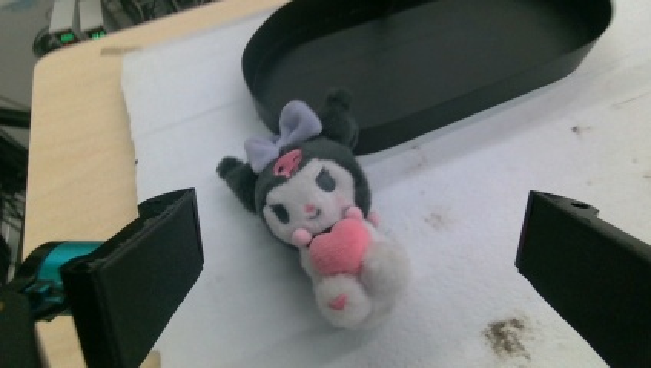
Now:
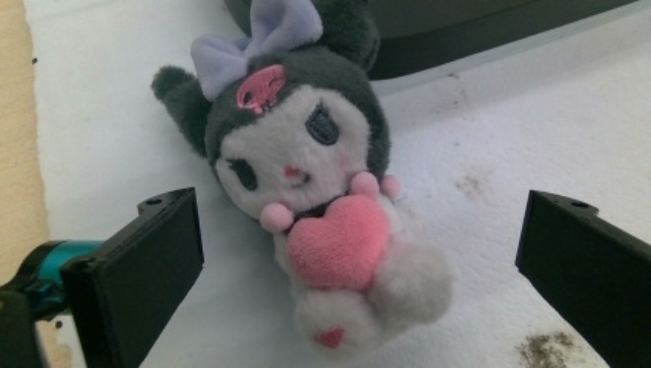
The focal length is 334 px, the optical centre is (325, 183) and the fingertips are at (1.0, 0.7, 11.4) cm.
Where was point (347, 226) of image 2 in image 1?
[343, 234]
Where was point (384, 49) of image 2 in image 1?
[362, 135]
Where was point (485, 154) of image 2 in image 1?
[444, 197]
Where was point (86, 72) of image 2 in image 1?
[169, 166]
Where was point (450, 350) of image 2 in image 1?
[433, 337]
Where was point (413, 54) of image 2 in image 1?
[384, 136]
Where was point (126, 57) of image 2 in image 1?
[196, 155]
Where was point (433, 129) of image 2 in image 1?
[405, 184]
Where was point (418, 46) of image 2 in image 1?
[385, 131]
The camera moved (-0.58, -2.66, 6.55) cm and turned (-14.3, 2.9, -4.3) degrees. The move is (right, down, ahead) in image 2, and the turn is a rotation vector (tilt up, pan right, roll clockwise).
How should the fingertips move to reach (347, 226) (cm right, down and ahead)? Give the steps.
In image 1: (343, 234)
Lens distortion: small
Corrected for the turn = (343, 234) rotated by (14.3, -2.9, 4.3) degrees = (325, 151)
Disparity in y = 151 - 226 = -75 px
Pixels from centre = 151 - 183 = -32 px
Depth = (focal length * move down - pixels from centre * move ahead) / disparity = (334 * (-2.66) - (-32) * 6.55) / (-75) = (-888.44 - (-209.6)) / (-75) = -678.84 / (-75) = 9.1 cm
Right of the camera = (x - centre x) * depth / focal length = (347 - 325) * 9.1 / 334 = 0.6 cm
Down from the camera = (y - centre y) * depth / focal length = (226 - 183) * 9.1 / 334 = 1.2 cm
From the fingertips = (right, down, depth) - fingertips = (0.6, 1.2, 9.1) - (1.0, 0.7, 11.4) = (-0.4, 0.5, -2.3) cm
Is that point where the fingertips would close? yes
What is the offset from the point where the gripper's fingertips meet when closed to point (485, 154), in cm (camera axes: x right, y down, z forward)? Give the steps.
In image 1: (444, 197)
Lens distortion: small
Corrected for the turn = (444, 197) rotated by (14.3, -2.9, 4.3) degrees = (429, 122)
Disparity in x = 429 - 485 = -56 px
Pixels from centre = 429 - 325 = 104 px
Depth = (focal length * move right - pixels from centre * move ahead) / disparity = (334 * (-0.58) - 104 * 6.55) / (-56) = (-193.72 - 681.2) / (-56) = -874.92 / (-56) = 15.6 cm
Right of the camera = (x - centre x) * depth / focal length = (485 - 325) * 15.6 / 334 = 7.5 cm
Down from the camera = (y - centre y) * depth / focal length = (154 - 183) * 15.6 / 334 = -1.4 cm
From the fingertips = (right, down, depth) - fingertips = (7.5, -1.4, 15.6) - (1.0, 0.7, 11.4) = (6.5, -2.1, 4.2) cm
Is that point where the fingertips would close? no
